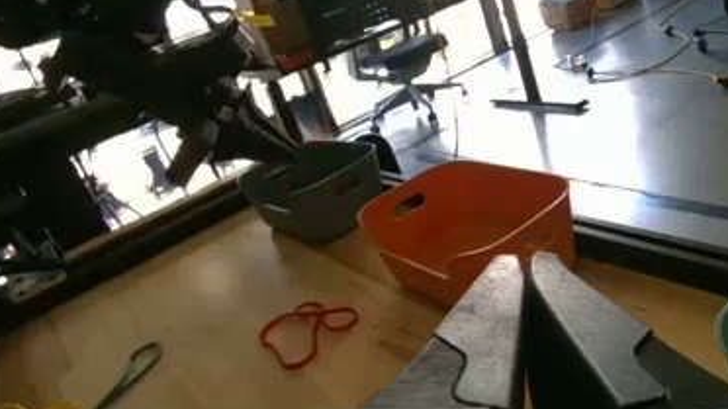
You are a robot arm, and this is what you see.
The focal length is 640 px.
The distance between the lens and the spot at pixel column 476, row 222 is 50.6 cm.
The spot at pixel column 132, row 314 and the spot at pixel column 476, row 222 are 33.8 cm apart.
For the spot at pixel column 132, row 314 versus the spot at pixel column 488, row 355, closer to the camera is the spot at pixel column 488, row 355.
The offset in depth of the spot at pixel column 390, row 196 relative to the spot at pixel column 619, row 243 is 11.0 cm.
The camera is separated from the spot at pixel column 343, row 337 by 45.2 cm.
The camera's distance to the spot at pixel column 265, row 12 comes out to 232.9 cm.
The distance from the spot at pixel column 390, row 196 to the spot at pixel column 265, row 12 is 198.6 cm.
